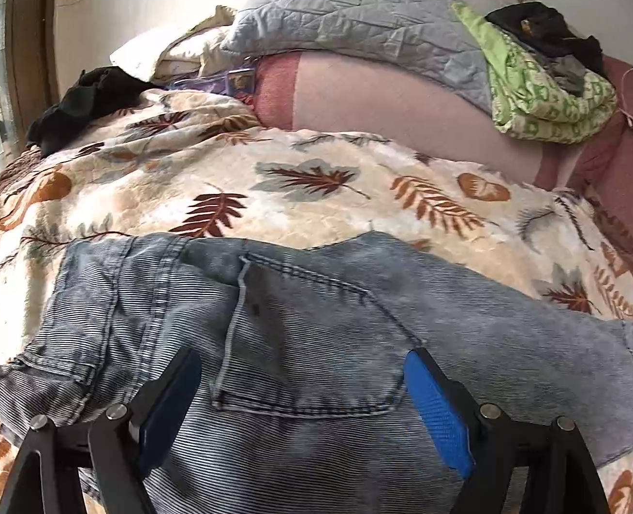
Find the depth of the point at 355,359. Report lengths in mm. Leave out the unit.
171

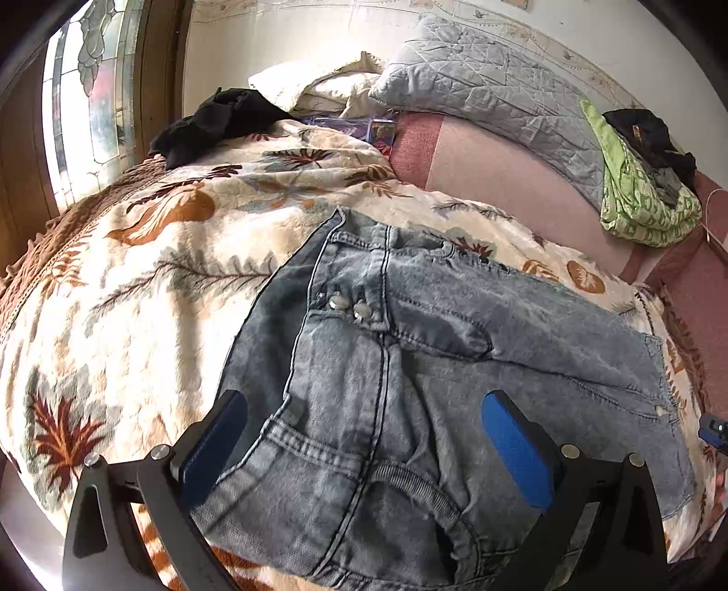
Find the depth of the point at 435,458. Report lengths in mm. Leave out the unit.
146

